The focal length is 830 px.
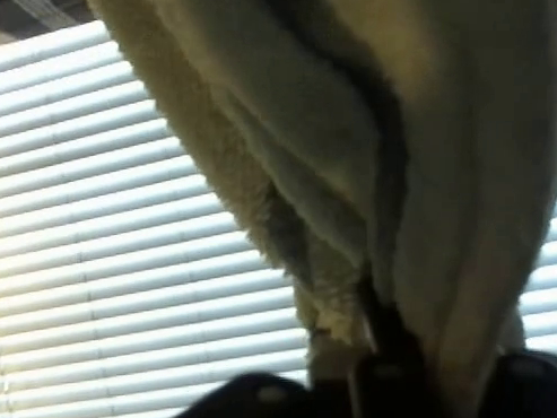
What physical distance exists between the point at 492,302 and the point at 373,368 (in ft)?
0.068

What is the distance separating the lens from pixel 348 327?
14.1 cm

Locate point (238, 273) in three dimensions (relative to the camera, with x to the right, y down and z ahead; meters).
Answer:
(-0.072, 0.119, 1.513)

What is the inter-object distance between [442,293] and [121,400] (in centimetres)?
156.9

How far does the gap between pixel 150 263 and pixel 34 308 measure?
0.935ft

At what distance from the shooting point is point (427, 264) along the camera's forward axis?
128 mm

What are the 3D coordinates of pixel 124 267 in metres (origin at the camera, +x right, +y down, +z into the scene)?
(-0.295, 0.112, 1.584)

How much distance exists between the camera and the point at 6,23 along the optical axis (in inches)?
43.12

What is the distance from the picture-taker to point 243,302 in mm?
1517

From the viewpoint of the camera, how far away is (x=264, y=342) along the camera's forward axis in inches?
59.54

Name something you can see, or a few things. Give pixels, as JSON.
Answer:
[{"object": "towel", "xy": [351, 38]}]

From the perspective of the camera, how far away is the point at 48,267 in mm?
1640

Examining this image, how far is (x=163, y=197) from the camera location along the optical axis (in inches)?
60.59

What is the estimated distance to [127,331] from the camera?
160.0 centimetres
